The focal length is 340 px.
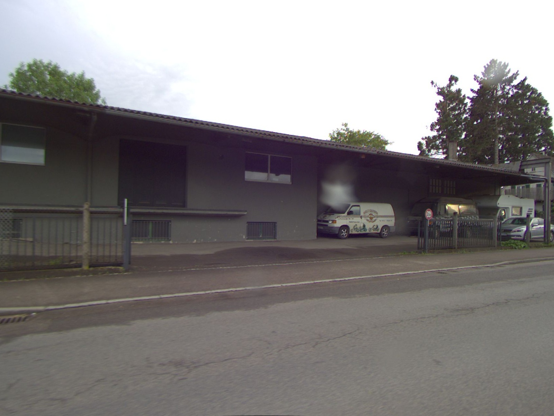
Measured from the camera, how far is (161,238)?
1365 cm

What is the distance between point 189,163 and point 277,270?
23.8 feet

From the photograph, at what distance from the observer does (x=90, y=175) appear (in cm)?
1233

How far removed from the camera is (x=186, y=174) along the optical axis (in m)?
14.2

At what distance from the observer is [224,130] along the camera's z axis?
1130 centimetres

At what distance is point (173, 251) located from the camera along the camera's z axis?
10681mm

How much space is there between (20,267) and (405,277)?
29.7 feet

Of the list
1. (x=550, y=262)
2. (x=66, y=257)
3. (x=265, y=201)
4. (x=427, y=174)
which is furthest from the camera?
(x=427, y=174)

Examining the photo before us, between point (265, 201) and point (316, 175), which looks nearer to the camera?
point (265, 201)

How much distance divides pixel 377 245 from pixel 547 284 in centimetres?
698

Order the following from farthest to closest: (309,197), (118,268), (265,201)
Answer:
1. (309,197)
2. (265,201)
3. (118,268)

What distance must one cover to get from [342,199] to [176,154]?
9.12 m

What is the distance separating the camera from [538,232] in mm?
19465

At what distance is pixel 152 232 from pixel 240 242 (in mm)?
3567

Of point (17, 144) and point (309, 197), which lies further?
point (309, 197)

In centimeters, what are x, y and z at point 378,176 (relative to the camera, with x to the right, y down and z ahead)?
(638, -189, 2177)

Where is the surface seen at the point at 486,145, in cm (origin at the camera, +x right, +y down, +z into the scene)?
(2947, -850, 4910)

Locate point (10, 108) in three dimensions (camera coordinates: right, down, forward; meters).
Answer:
(-8.92, -3.21, 11.15)

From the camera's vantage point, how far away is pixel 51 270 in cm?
740

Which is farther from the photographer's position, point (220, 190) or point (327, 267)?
point (220, 190)

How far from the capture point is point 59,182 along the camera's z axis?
11.8m

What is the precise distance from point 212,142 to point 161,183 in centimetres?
276

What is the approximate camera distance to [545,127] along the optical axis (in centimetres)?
5403
